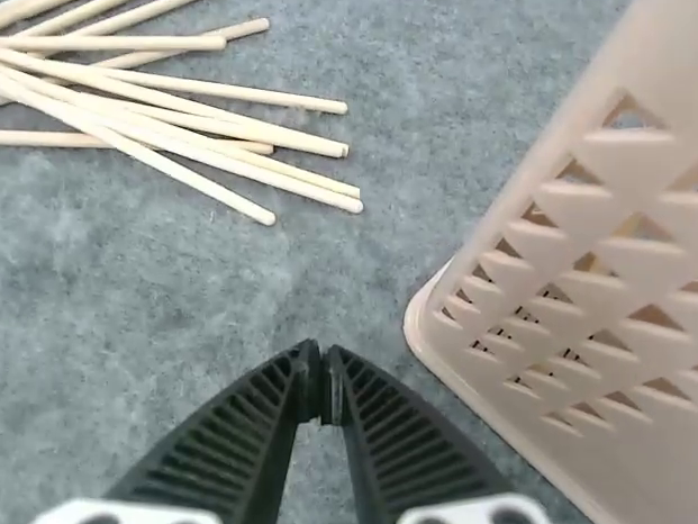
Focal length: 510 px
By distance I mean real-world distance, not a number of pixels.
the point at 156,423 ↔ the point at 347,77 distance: 17.2 centimetres
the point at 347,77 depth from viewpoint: 24.4 centimetres
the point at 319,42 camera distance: 25.1 centimetres
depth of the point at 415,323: 19.6 centimetres
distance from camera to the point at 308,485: 16.9 centimetres
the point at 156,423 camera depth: 16.9 centimetres
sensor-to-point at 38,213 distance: 19.4 centimetres
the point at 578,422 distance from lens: 15.5 centimetres
